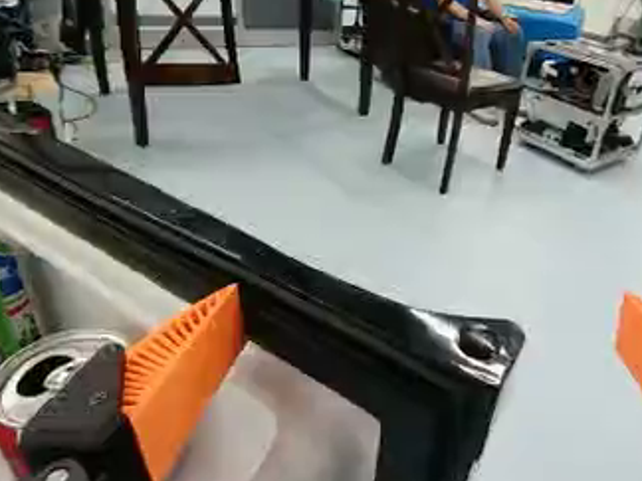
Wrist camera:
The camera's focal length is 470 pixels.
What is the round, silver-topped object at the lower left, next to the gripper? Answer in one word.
Can
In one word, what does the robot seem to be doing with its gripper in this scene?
Grasping
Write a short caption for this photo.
Robot gripper by an open fridge
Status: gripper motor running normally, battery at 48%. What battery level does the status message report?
48%
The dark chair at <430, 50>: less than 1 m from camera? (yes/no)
no
